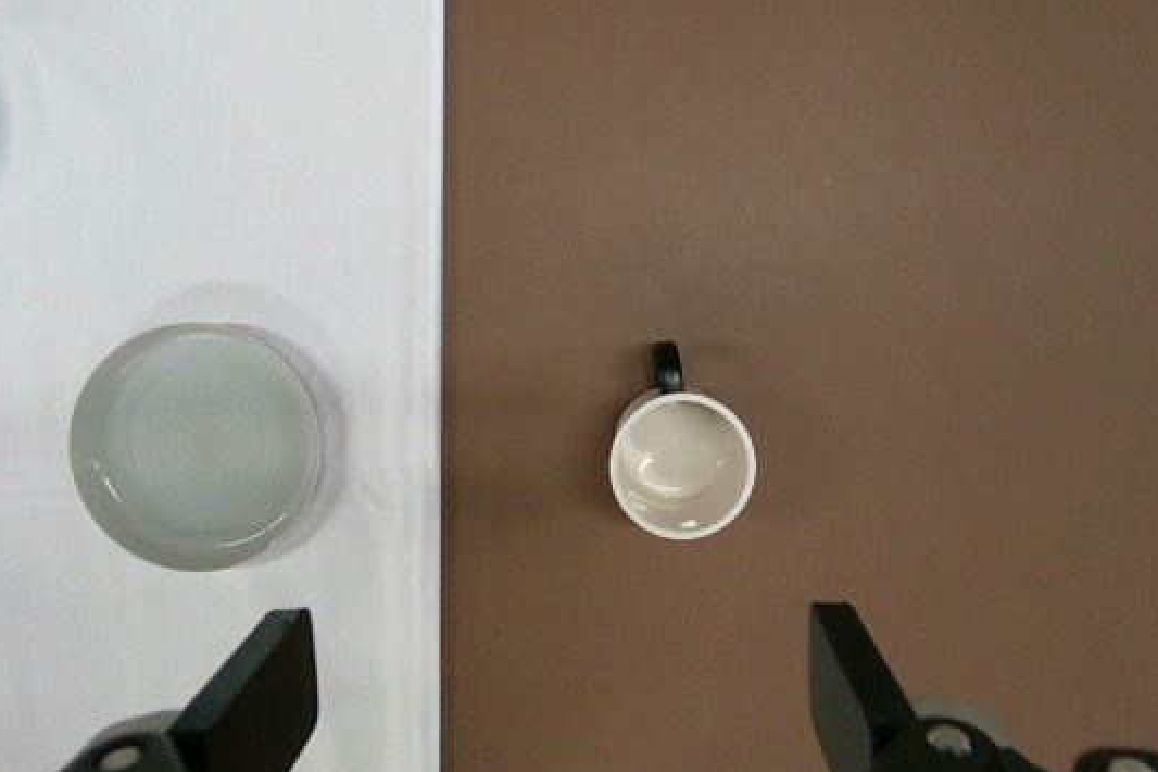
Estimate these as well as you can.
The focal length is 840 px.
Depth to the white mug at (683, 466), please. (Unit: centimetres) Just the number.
62.1
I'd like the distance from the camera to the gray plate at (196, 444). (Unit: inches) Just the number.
24.5
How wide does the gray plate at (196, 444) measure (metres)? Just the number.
0.189
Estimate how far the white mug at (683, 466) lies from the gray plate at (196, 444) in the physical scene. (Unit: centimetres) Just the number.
36.2
